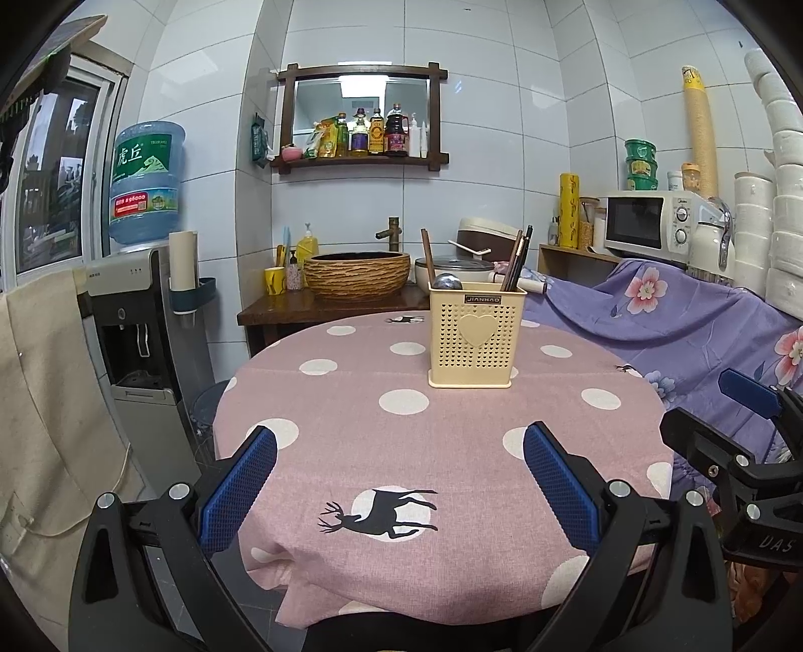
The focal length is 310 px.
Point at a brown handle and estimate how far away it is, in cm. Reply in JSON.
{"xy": [425, 236], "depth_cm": 47.2}
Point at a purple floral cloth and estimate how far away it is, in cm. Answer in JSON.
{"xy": [653, 304], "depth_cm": 68.6}
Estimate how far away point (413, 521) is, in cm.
24.2
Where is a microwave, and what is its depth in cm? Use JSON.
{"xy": [653, 225], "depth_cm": 75.7}
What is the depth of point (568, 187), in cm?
115.2
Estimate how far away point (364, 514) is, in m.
0.248
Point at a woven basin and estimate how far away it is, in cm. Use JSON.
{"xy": [364, 275], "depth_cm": 94.6}
